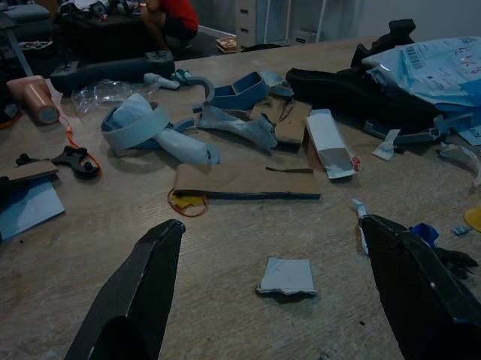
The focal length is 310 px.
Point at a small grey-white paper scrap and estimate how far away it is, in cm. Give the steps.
Pixel: (285, 277)
Endpoints: (264, 276), (312, 278)
Apparent size = √((312 − 264)² + (278 − 276)²) = 48 px
Real size ≈ 3.7 cm
Distance = focal length × real size / apparent size = 310 × 3.7 / 48 = 23.9 cm
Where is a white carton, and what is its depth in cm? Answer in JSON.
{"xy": [330, 143], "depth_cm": 33.7}
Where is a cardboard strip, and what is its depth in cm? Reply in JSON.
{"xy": [244, 182], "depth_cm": 31.0}
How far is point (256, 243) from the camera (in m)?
0.26
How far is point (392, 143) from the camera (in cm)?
36.2
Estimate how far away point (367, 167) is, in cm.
34.1
